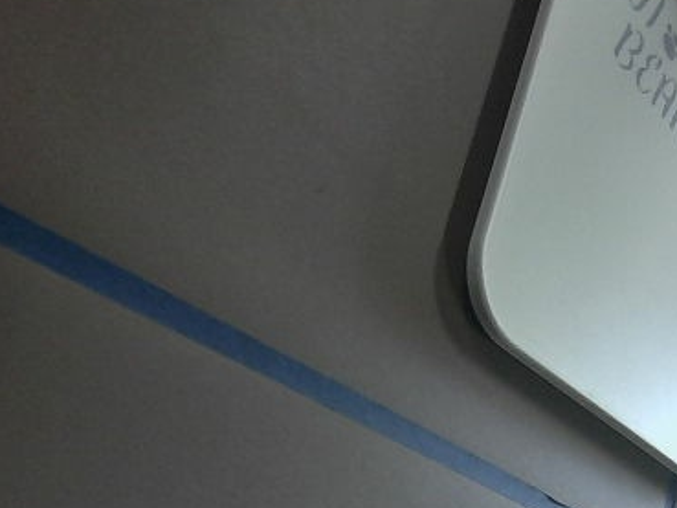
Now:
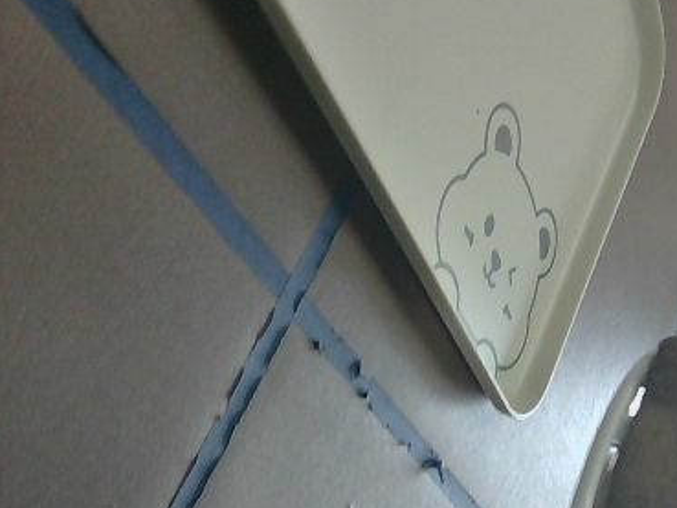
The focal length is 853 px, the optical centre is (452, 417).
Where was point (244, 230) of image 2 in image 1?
out of view
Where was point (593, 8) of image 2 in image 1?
out of view
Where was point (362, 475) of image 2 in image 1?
out of view
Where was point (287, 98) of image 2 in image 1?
[635, 456]
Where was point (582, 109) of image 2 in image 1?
out of view
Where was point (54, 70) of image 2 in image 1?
out of view
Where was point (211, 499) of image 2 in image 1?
out of view
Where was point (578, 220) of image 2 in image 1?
out of view
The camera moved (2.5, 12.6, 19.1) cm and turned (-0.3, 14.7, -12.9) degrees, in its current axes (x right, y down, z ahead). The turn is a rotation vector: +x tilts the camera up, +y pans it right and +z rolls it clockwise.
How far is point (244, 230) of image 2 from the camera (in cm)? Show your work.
Match in image 1: out of view, so can't triangulate
Estimated depth: about 26.2 cm
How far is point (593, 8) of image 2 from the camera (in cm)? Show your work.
Match in image 1: out of view, so can't triangulate
Estimated depth: about 45.0 cm
